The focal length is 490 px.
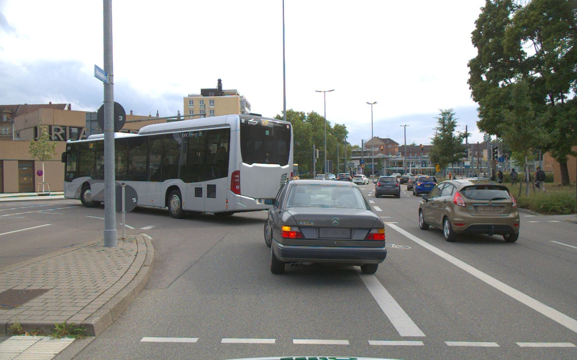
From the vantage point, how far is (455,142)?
1589 inches

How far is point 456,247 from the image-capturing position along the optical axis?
10.6 meters

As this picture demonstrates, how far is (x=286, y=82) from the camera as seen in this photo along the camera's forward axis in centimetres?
3012

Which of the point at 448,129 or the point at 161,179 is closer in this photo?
the point at 161,179

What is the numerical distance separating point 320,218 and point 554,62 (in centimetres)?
3296

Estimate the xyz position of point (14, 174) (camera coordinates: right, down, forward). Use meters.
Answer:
(-25.05, -0.25, 43.67)

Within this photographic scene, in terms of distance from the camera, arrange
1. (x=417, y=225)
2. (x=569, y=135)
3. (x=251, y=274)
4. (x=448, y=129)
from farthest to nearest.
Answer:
(x=448, y=129), (x=569, y=135), (x=417, y=225), (x=251, y=274)

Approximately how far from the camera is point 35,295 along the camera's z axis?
5533mm

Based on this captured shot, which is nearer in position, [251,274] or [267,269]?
[251,274]

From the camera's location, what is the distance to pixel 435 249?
10.2m

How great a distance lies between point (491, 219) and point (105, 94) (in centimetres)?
846

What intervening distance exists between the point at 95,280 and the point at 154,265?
1672mm

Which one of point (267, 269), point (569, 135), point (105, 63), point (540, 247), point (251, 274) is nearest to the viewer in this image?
point (251, 274)

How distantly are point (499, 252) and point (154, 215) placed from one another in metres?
11.7

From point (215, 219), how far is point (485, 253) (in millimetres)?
9100

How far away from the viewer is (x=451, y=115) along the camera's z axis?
4151cm

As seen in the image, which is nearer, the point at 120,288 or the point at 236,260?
the point at 120,288

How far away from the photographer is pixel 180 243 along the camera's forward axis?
1065 centimetres

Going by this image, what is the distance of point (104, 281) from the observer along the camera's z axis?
633 cm

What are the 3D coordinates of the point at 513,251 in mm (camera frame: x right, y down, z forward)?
(4543, 1459, 10017)

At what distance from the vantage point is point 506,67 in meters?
39.7

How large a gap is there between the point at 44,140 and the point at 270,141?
30930mm

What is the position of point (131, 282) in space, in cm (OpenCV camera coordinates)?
(-210, 131, 630)
